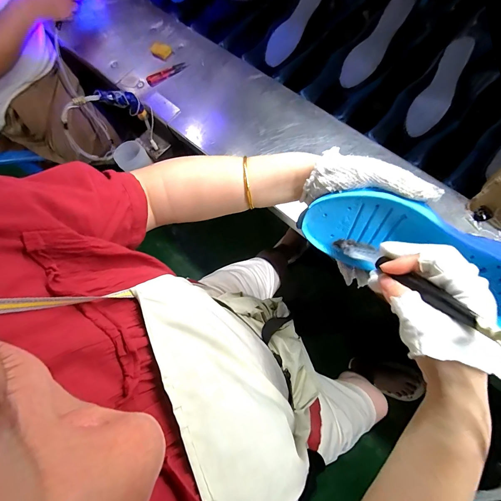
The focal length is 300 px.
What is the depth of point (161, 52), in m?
0.73
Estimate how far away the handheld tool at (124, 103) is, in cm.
63.2
